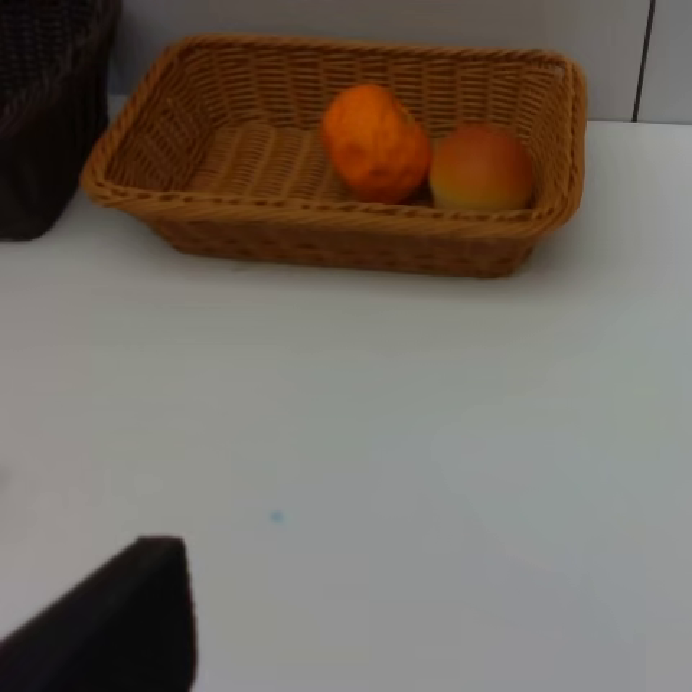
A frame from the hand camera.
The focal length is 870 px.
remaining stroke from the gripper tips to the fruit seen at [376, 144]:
0.409 m.
